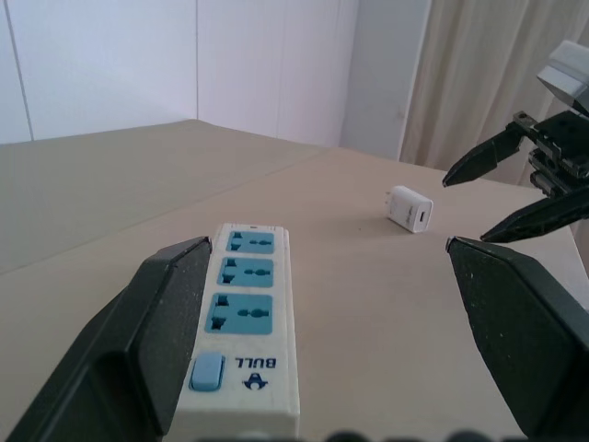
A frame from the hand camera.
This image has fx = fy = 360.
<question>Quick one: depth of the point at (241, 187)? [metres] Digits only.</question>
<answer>0.485</answer>
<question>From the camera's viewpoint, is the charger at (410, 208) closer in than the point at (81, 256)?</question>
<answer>No.</answer>
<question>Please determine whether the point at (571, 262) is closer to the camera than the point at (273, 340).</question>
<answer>No.</answer>
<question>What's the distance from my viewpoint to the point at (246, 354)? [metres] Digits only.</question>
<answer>0.162</answer>
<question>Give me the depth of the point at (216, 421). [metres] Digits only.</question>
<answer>0.137</answer>
